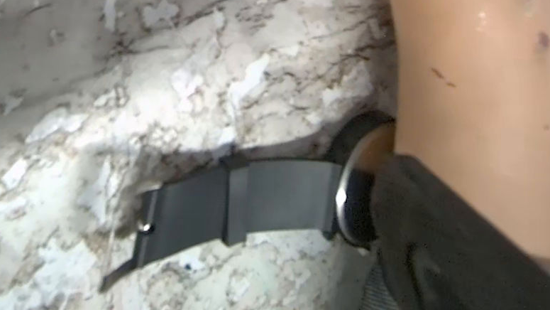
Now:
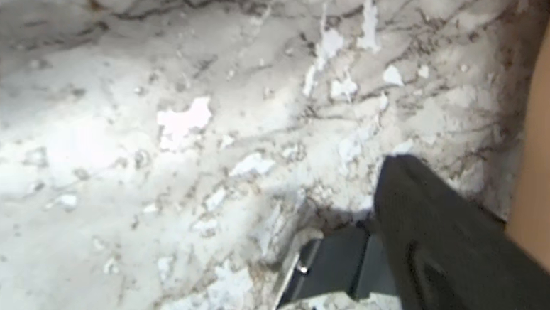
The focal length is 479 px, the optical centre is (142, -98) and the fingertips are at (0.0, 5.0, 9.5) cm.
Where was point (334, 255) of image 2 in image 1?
[188, 202]
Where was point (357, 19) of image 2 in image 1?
out of view
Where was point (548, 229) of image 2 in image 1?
[425, 117]
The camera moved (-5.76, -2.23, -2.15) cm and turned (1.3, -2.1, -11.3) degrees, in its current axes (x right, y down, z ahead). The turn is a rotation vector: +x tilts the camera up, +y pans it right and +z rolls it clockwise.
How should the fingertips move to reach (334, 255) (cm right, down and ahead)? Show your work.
Same point in image 1: (188, 202)
Lens distortion: small
Corrected for the turn = (188, 202) rotated by (-1.3, 2.1, 11.3) degrees = (145, 223)
Parallax in x = 145 - 334 = -189 px
Pixels from centre = 145 - 142 = 3 px
Depth = (focal length · move right - pixels from centre · move ahead) / parallax = (479 · (-5.76) - 3 · (-2.15)) / (-189) = (-2759.04 - (-6.45)) / (-189) = -2752.59 / (-189) = 14.6 cm
Right of the camera ≈ 5.8 cm
Down from the camera ≈ 10.1 cm
Offset = (right, down, depth) - fingertips = (5.8, 10.1, 14.6) - (0.0, 5.0, 9.5) = (5.8, 5.1, 5.1) cm
Between the fingers? no
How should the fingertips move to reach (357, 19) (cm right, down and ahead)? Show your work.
Same point in image 1: out of view, so can't triangulate
Estimated depth ≈ 14.3 cm
Right of the camera ≈ 6.4 cm
Down from the camera ≈ 3.3 cm
Offset = (right, down, depth) - fingertips = (6.4, 3.3, 14.3) - (0.0, 5.0, 9.5) = (6.4, -1.7, 4.8) cm
Between the fingers? no
